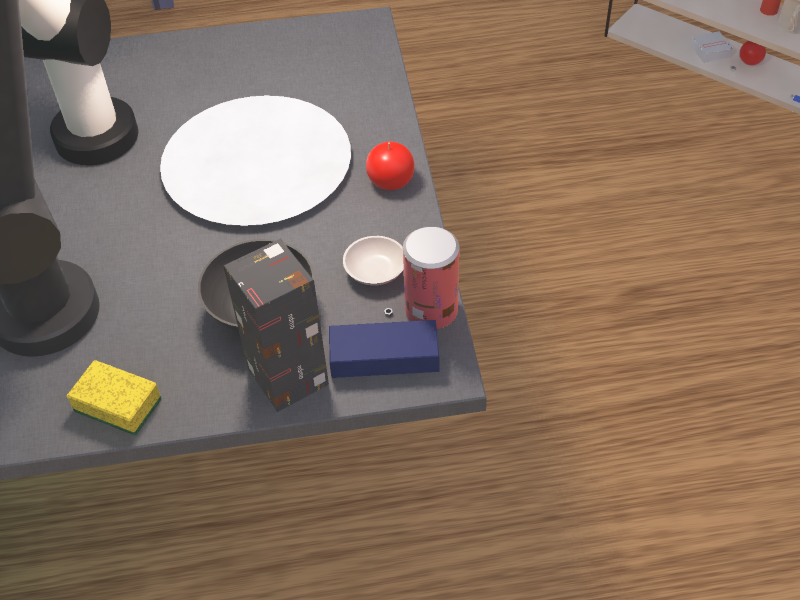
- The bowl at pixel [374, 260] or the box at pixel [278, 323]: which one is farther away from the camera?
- The bowl
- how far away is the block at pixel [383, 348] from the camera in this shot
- Roughly 4.0 ft
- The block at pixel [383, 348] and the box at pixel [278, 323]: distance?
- Roughly 0.6 ft
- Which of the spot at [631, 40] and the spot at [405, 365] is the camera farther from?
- The spot at [631, 40]
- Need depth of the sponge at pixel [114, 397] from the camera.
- Roughly 3.9 ft
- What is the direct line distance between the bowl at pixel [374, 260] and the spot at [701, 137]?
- Roughly 4.5 ft
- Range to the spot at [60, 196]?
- Roughly 4.8 ft
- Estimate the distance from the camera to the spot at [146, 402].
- Roughly 3.9 ft
